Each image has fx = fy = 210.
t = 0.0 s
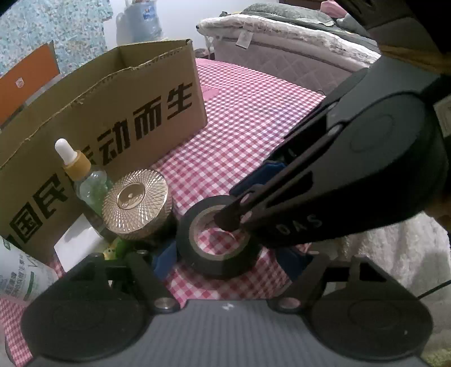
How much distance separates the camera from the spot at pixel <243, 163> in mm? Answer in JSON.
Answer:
{"answer_mm": 202}
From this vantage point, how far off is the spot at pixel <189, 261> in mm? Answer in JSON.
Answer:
{"answer_mm": 133}
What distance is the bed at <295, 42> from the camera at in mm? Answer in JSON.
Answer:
{"answer_mm": 449}
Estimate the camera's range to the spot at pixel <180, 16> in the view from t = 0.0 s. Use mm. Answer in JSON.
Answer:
{"answer_mm": 1460}
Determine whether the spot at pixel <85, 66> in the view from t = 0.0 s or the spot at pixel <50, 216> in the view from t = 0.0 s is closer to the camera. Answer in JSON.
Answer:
{"answer": "spot at pixel <50, 216> in the view from t = 0.0 s"}
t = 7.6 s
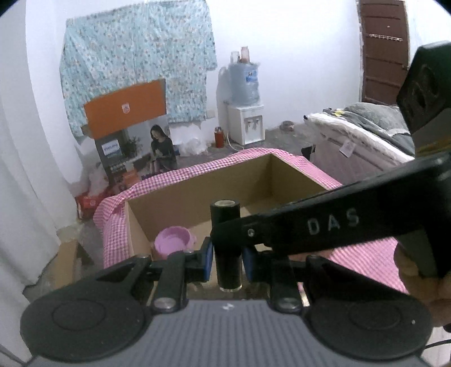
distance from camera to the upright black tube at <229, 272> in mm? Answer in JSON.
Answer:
{"answer_mm": 136}
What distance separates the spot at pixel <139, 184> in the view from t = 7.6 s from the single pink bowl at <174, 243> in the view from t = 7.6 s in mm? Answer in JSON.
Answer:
{"answer_mm": 230}
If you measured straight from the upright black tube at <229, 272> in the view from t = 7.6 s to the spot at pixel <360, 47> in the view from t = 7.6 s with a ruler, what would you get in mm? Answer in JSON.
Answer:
{"answer_mm": 3368}
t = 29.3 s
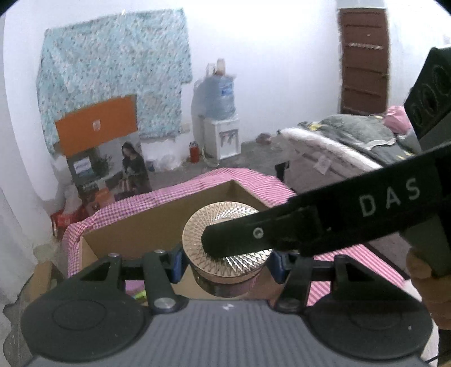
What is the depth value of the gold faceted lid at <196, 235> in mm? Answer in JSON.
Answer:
{"answer_mm": 119}
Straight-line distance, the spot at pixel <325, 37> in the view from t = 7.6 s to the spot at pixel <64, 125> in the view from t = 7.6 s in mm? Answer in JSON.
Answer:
{"answer_mm": 2873}
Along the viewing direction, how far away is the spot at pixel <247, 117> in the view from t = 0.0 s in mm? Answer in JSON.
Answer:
{"answer_mm": 250}
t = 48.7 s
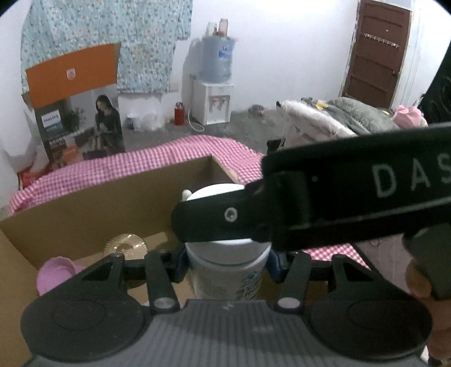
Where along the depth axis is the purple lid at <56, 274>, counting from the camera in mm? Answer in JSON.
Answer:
{"answer_mm": 180}
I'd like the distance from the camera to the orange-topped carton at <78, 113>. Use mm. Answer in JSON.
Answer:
{"answer_mm": 755}
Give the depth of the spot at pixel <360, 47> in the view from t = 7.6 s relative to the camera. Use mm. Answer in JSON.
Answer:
{"answer_mm": 2004}
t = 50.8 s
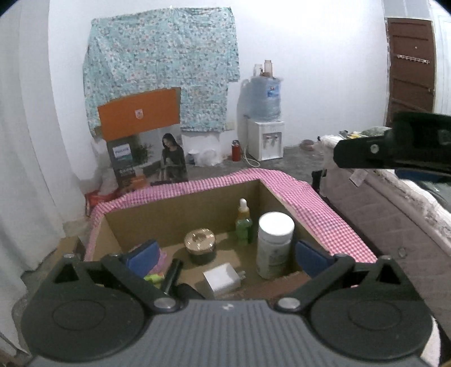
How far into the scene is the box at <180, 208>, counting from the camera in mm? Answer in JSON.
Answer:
{"answer_mm": 371}
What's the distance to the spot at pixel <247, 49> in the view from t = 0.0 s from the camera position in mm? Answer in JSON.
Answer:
{"answer_mm": 584}
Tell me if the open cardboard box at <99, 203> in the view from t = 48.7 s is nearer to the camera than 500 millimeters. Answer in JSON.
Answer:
{"answer": true}
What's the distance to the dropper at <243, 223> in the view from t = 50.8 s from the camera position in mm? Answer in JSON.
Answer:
{"answer_mm": 381}
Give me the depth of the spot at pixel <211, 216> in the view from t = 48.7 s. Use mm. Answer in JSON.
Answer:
{"answer_mm": 79}
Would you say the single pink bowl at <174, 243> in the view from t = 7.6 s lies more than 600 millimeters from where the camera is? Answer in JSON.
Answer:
{"answer": false}
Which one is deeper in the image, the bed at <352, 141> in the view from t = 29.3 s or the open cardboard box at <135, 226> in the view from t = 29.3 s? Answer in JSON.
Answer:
{"answer": "bed"}
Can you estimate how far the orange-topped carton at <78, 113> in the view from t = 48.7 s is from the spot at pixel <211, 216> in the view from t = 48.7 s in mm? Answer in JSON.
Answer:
{"answer_mm": 1036}
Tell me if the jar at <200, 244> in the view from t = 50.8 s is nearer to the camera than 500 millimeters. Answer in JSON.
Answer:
{"answer": true}
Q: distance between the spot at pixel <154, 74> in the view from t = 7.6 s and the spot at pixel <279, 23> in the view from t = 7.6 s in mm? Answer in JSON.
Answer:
{"answer_mm": 1349}
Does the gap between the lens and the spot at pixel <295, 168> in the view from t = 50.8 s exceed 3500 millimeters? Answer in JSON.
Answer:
{"answer": false}
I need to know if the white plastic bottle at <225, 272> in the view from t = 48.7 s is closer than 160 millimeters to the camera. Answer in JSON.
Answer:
{"answer": true}
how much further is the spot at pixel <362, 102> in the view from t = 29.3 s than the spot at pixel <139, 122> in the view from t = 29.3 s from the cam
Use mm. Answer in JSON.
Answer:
{"answer_mm": 615}
